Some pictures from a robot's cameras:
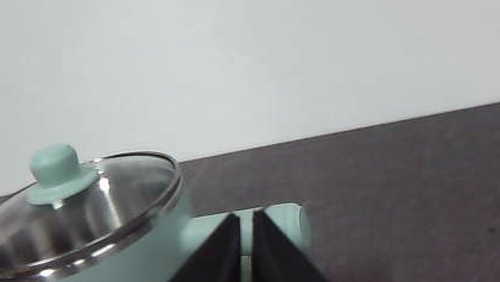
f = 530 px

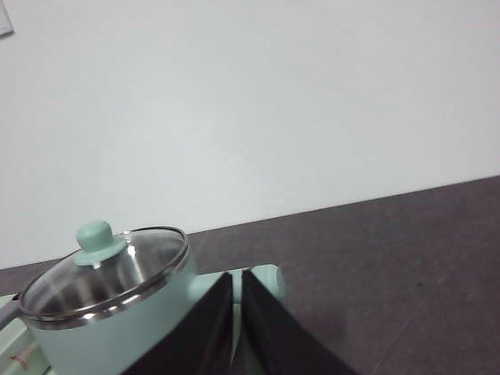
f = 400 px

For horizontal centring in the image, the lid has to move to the right.
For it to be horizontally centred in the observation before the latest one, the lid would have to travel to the right.
